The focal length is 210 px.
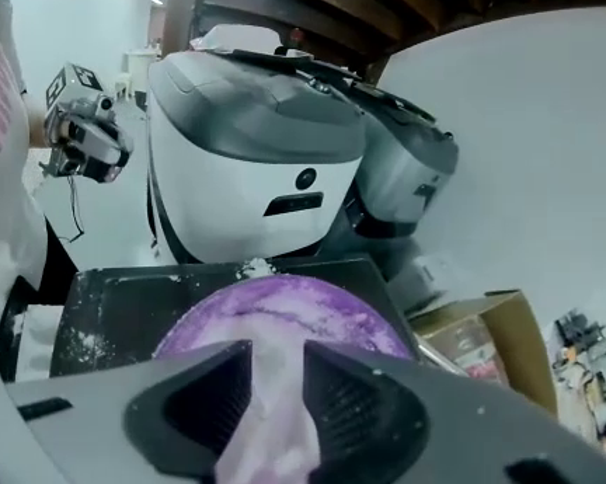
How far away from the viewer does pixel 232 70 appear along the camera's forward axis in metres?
0.299

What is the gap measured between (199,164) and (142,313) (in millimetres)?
245

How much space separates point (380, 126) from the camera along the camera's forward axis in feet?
2.335

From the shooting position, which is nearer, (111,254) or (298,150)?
(298,150)

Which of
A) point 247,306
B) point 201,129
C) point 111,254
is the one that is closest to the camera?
point 247,306

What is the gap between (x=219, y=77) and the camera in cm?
27.5

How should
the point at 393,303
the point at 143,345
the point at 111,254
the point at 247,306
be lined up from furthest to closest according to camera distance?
the point at 111,254 → the point at 393,303 → the point at 143,345 → the point at 247,306

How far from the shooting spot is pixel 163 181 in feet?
1.301

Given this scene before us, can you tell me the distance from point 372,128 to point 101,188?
201.9cm

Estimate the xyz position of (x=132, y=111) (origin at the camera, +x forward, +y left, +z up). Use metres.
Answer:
(2.153, 2.406, 1.895)

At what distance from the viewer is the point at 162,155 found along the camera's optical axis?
352 mm

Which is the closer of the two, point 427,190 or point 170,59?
point 170,59

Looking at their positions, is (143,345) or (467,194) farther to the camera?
(467,194)

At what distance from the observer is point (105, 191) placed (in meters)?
1.284

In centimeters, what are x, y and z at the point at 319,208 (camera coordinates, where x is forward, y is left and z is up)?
(53.2, -4.1, 8.5)

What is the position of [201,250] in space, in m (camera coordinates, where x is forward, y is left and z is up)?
(0.455, 0.235, -0.021)

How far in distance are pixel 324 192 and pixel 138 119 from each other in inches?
121.85

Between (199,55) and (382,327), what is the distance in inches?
23.29

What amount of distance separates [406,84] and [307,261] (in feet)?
4.590

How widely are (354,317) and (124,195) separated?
6.354ft

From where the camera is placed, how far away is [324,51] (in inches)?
46.73

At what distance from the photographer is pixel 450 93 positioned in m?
0.858

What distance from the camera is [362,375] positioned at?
70 mm
